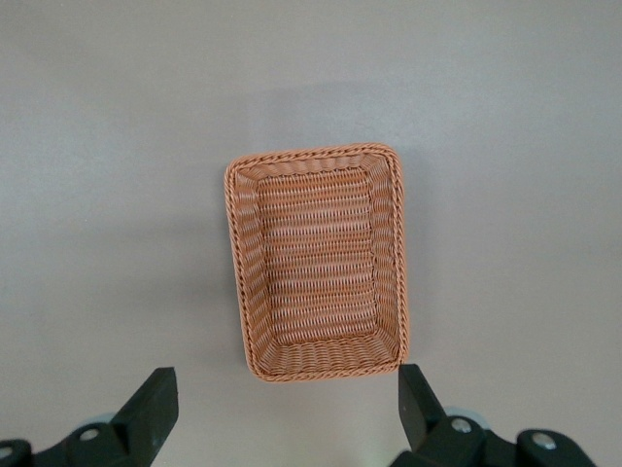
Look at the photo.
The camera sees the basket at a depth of 58.4 cm.
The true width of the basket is 24.3 cm.
